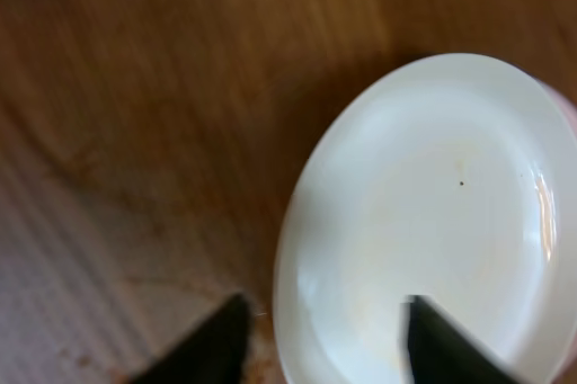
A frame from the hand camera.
After a 0.2 metres push forward along its pointing axis, is the end effector still shy of the white plate seen at (440, 216)?
No.
side-to-side offset of the white plate seen at (440, 216) from fingertips
Answer in m. Digits only. Use signs: + is right.
0.060
